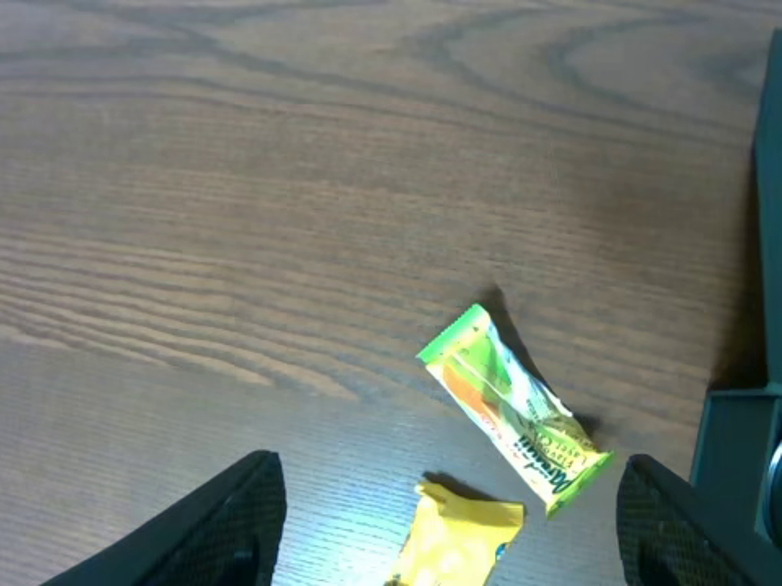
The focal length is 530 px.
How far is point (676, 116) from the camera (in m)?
0.344
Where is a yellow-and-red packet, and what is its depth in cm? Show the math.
Position in the image: (505, 399)
Edges: (446, 331), (583, 488)
Apparent size = √((583 − 446)² + (488 − 331)²) = 208 px
Physical size ≈ 11.6 cm
Distance = focal length × physical size ÷ apparent size = 530 × 11.6 ÷ 208 = 29.6 cm
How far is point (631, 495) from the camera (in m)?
0.088
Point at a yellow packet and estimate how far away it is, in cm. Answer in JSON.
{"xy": [463, 528], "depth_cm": 29.3}
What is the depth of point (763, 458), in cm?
23.8
